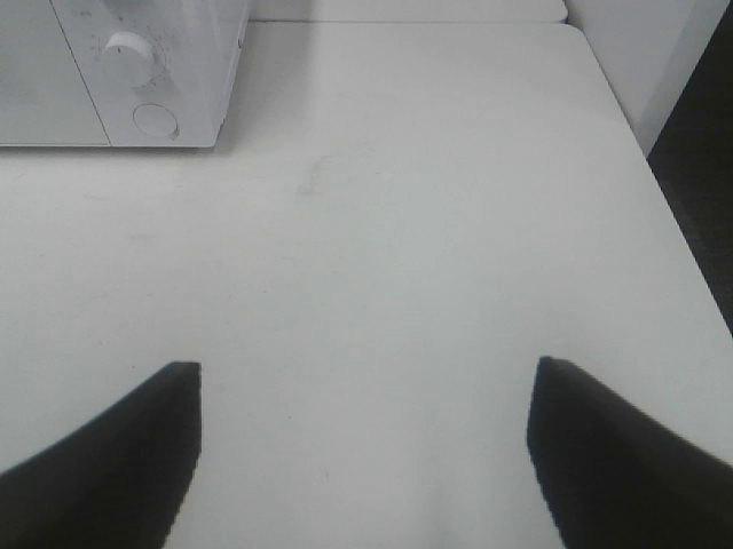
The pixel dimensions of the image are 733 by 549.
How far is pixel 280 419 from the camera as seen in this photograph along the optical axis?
0.37 m

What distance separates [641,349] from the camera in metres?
0.40

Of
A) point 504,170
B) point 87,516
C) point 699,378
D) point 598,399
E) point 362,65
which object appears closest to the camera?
point 87,516

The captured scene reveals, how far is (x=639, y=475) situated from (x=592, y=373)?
33.5cm

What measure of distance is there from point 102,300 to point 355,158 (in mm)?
244

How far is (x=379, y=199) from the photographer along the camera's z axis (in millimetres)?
494

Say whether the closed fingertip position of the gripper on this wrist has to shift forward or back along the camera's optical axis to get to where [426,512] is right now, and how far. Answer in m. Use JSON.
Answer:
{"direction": "forward", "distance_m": 0.210}

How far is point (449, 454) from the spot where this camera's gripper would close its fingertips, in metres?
0.26

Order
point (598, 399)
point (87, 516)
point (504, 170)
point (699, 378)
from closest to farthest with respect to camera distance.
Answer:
point (87, 516)
point (598, 399)
point (699, 378)
point (504, 170)

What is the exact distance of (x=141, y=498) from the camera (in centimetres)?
9.0

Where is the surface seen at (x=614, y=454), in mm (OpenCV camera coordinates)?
(37, 31, 87)

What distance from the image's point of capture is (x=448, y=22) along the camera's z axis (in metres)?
0.68

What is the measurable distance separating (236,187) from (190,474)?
0.41 metres

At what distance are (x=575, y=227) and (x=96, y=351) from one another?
14.93 inches

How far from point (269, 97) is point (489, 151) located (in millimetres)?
229

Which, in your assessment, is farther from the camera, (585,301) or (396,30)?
(396,30)

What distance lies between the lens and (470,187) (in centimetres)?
50.7

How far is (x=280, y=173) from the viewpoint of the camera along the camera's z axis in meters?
0.52

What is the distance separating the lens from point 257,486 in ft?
1.12

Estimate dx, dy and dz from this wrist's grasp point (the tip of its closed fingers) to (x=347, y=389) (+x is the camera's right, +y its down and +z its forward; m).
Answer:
(-0.013, 0.060, 0.259)

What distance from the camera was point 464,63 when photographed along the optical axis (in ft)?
2.07

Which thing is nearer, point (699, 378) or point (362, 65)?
point (699, 378)

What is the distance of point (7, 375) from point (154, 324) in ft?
0.32

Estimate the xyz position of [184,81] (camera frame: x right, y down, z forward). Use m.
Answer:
(-0.145, -0.136, 0.461)

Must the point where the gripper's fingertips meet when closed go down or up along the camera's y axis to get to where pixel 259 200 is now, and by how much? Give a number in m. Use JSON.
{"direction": "up", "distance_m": 0.076}

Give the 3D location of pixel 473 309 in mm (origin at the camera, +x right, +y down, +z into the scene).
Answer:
(79, 42, 422)

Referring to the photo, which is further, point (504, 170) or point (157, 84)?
point (504, 170)
